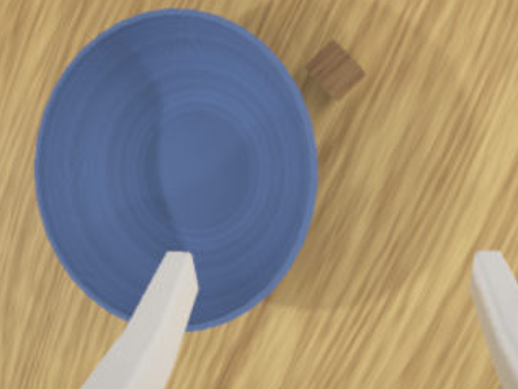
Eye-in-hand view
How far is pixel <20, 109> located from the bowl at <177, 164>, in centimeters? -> I'd say 12.5 cm.
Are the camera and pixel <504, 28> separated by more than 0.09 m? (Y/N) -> Y.
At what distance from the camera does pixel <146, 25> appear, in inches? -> Its depth is about 8.8 in.
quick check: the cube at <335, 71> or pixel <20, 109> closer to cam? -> It's the cube at <335, 71>.
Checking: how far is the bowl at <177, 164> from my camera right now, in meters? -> Close to 0.262 m.
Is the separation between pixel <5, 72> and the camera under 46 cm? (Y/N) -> Y.
